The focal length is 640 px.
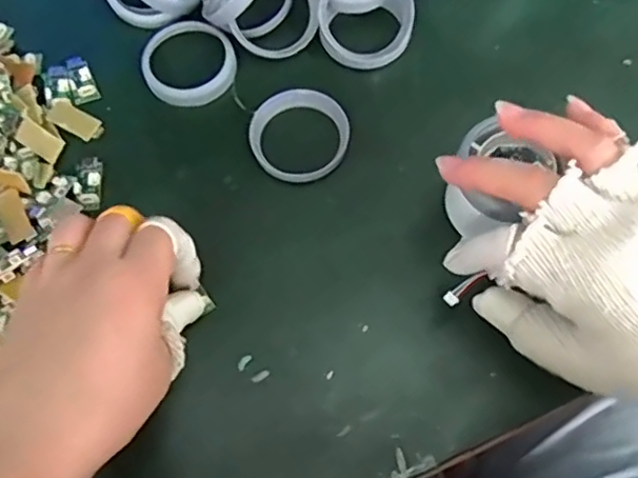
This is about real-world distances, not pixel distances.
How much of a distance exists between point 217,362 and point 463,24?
0.270 m

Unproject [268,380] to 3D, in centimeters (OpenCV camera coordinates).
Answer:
(-2.6, 7.5, 33.6)

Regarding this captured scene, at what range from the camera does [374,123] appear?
15.41 inches

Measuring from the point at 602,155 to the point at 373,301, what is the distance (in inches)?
5.43

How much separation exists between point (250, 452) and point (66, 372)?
0.354 feet

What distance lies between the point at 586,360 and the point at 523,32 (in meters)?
0.234

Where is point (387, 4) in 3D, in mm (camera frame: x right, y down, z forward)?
(46, -156, 424)

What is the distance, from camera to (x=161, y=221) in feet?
1.015

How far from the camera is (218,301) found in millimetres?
354

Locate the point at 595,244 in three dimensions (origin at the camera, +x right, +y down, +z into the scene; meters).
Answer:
(0.114, 0.002, 0.262)

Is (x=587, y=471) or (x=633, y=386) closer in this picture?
(x=633, y=386)

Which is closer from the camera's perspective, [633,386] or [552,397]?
[633,386]

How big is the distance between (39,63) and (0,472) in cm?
28.1

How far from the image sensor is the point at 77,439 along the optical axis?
0.249 m

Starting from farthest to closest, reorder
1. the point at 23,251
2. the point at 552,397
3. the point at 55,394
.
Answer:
the point at 23,251, the point at 552,397, the point at 55,394

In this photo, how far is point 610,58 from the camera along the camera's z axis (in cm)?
40.2

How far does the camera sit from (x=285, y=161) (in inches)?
15.08

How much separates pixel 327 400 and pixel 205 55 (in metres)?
0.233

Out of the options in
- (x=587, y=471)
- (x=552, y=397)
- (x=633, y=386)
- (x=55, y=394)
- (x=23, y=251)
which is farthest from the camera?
(x=587, y=471)

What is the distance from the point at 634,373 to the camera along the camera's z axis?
26.8cm

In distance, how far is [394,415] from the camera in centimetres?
32.4

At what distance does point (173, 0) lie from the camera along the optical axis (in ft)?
1.345
